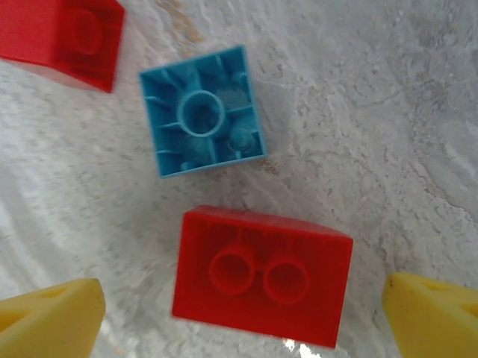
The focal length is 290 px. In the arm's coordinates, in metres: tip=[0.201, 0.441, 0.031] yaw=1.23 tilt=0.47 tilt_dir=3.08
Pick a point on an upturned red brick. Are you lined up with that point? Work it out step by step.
Upturned red brick: pixel (261, 277)
Going straight down, the gripper lands at: (243, 289)
Gap right in the picture ≈ 0.006 m
Gap up in the picture ≈ 0.006 m
Picture right, in the arm's axes = (cos(yaw), sin(yaw)) = (cos(1.23), sin(1.23)) = (0.334, 0.942)
Picture up, in the arm's axes = (-sin(yaw), cos(yaw)) = (-0.942, 0.334)
Move = gap right · picture right + gap up · picture up = 0.006 · (0.334, 0.942) + 0.006 · (-0.942, 0.334) = (-0.004, 0.008) m
Goal = tip + move = (0.201, 0.441) + (-0.004, 0.008) = (0.197, 0.449) m
Length of the move = √((-0.004)² + 0.008²) = 0.009 m
Lined up (within 0.02 m)? 0.009 < 0.02, so yes
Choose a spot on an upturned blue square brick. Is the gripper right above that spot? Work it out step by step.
Upturned blue square brick: pixel (202, 110)
Going straight down, the gripper lands at: (243, 289)
Gap right in the picture ≈ -0.012 m
Gap up in the picture ≈ 0.057 m
Picture right, in the arm's axes = (cos(yaw), sin(yaw)) = (cos(1.23), sin(1.23)) = (0.334, 0.942)
Picture up, in the arm's axes = (-sin(yaw), cos(yaw)) = (-0.942, 0.334)
Move = gap right · picture right + gap up · picture up = -0.012 · (0.334, 0.942) + 0.057 · (-0.942, 0.334) = (-0.058, 0.008) m
Goal = tip + move = (0.201, 0.441) + (-0.058, 0.008) = (0.143, 0.449) m
Length of the move = √((-0.058)² + 0.008²) = 0.059 m
Lined up (within 0.02 m)? 0.059 ≥ 0.02, so no
